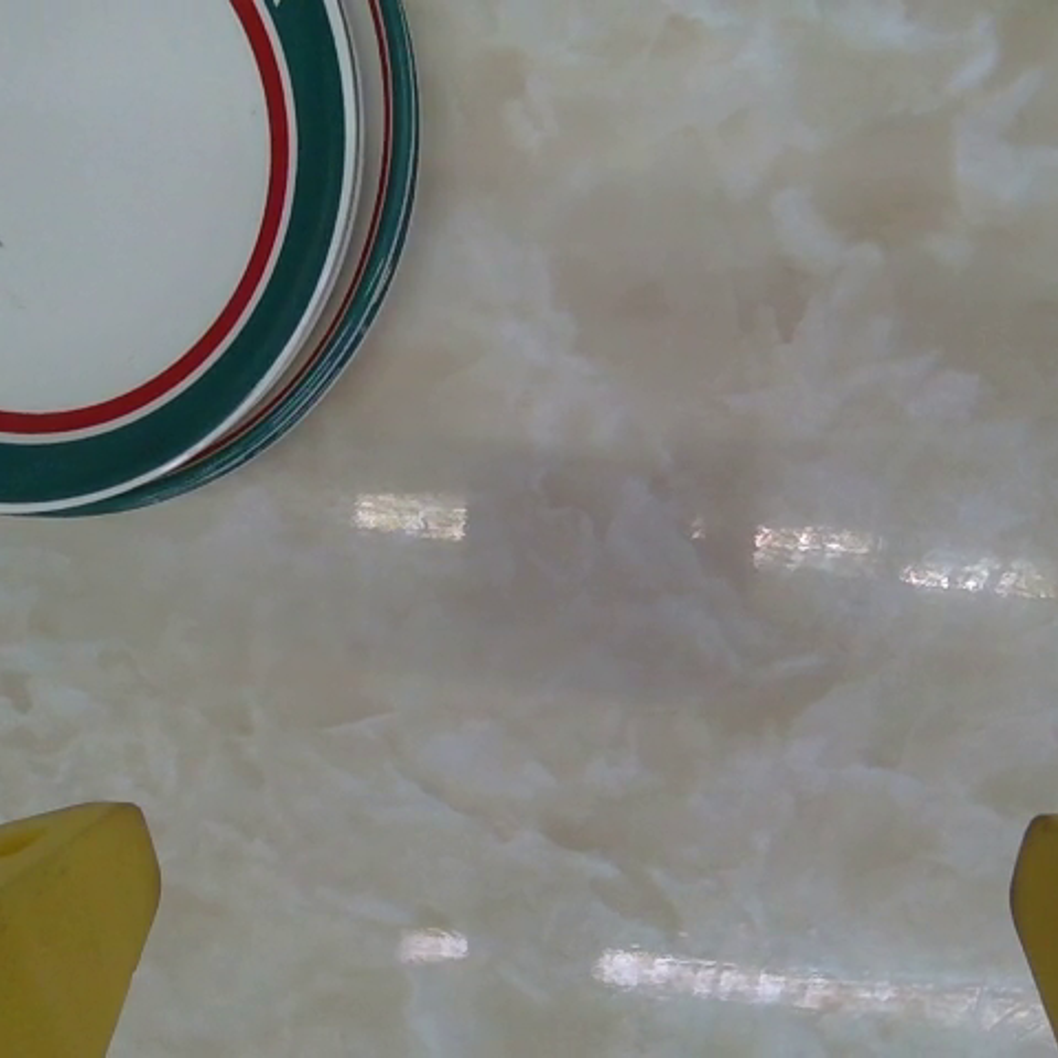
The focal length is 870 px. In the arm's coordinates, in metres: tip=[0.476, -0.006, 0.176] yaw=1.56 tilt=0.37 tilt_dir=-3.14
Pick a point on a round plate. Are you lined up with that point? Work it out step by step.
Round plate: pixel (122, 177)
Where the gripper would land: (585, 607)
Error right in the picture ≈ -0.120 m
Error up in the picture ≈ 0.115 m
Picture right, in the arm's axes = (cos(yaw), sin(yaw)) = (cos(1.56), sin(1.56)) = (0.011, 1.000)
Picture up, in the arm's axes = (-sin(yaw), cos(yaw)) = (-1.000, 0.011)
Move = error right × picture right + error up × picture up = -0.120 × (0.011, 1.000) + 0.115 × (-1.000, 0.011) = (-0.116, -0.119) m
Goal = tip + move = (0.476, -0.006) + (-0.116, -0.119) = (0.360, -0.125) m
Distance to move = √((-0.116)² + (-0.119)²) = 0.166 m
Lined up (within 0.02 m)? 0.166 ≥ 0.02, so no
